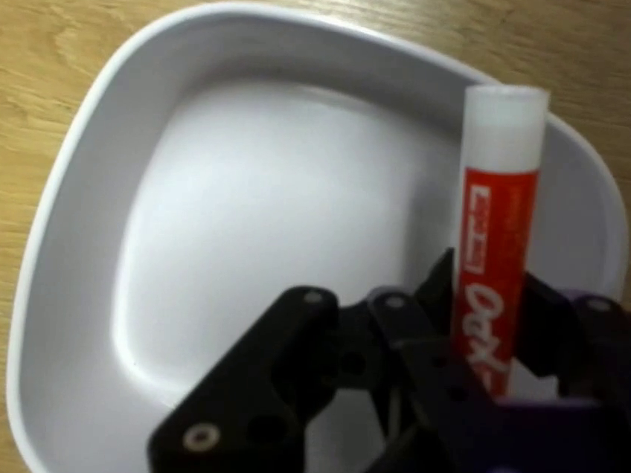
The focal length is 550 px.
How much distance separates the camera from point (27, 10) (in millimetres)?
219

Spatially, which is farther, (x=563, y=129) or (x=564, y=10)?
(x=564, y=10)

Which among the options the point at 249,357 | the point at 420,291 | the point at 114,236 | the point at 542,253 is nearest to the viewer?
the point at 249,357

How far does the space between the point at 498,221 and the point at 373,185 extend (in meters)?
0.102

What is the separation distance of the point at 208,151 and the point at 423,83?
0.089 meters

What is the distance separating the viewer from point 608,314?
0.379 ft

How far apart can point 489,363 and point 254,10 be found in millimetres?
121

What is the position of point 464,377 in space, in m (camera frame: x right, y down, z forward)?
(0.026, 0.024, 0.092)

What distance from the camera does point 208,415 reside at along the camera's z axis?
3.64 inches

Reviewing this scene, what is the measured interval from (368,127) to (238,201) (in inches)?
2.40

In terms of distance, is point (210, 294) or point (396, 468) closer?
point (396, 468)

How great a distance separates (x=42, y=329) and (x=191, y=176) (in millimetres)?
76

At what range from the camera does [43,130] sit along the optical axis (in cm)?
22.6

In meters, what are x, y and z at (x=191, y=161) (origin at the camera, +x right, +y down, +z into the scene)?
(-0.049, -0.030, 0.223)

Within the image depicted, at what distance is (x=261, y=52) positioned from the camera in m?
0.200

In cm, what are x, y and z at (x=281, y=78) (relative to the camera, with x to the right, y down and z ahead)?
(-1.3, -6.2, 21.6)

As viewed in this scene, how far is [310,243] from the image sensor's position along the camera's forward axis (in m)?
0.226

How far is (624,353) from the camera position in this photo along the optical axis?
0.318ft

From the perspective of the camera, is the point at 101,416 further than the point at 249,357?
Yes

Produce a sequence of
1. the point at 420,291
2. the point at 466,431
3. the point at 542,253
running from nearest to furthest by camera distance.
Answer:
1. the point at 466,431
2. the point at 420,291
3. the point at 542,253

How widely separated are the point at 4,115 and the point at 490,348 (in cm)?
21.1

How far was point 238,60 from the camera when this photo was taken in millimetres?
205

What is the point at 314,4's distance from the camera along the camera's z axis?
8.45 inches
